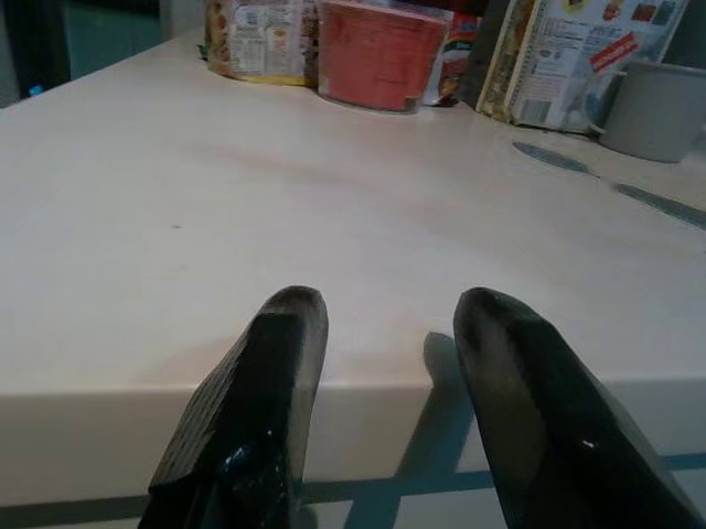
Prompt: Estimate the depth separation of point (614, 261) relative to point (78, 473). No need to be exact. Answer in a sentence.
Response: From the viewpoint, point (614, 261) is farther than point (78, 473) by approximately 0.10 m.

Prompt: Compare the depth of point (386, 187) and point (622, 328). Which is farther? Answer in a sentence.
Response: Of point (386, 187) and point (622, 328), the more remote from the camera is point (386, 187).

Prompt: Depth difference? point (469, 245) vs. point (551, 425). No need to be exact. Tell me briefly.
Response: Depth-wise, point (469, 245) exceeds point (551, 425) by 0.12 m.

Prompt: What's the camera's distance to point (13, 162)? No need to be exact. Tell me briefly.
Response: The depth at point (13, 162) is 0.18 m.

